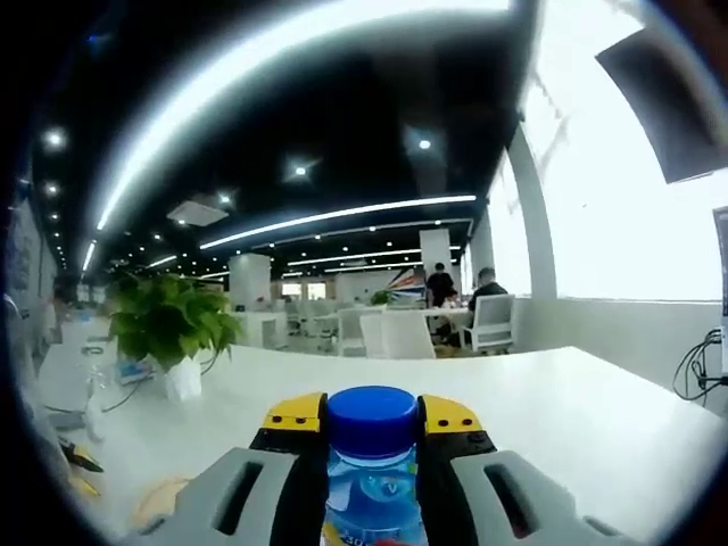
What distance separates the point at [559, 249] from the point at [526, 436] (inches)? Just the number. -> 72.6
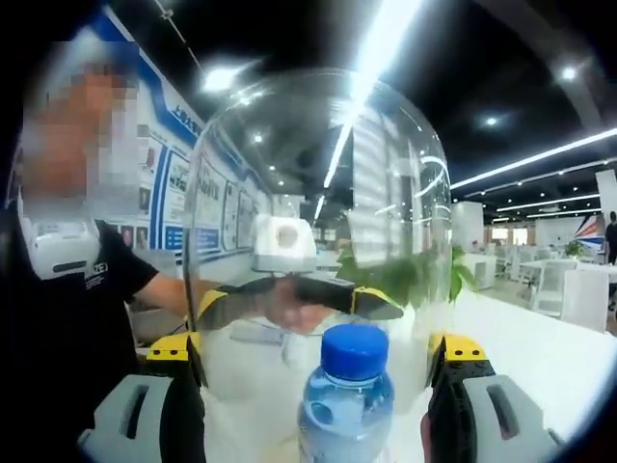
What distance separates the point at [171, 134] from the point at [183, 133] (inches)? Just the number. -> 9.6
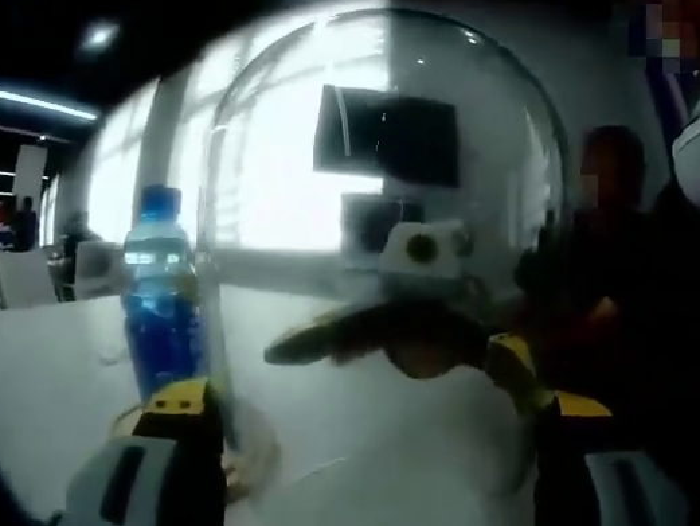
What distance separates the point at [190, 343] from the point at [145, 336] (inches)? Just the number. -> 1.5
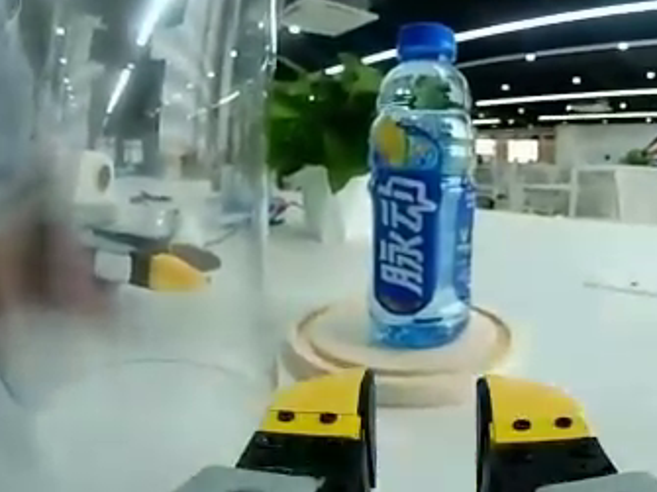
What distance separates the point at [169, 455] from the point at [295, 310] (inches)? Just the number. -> 8.6
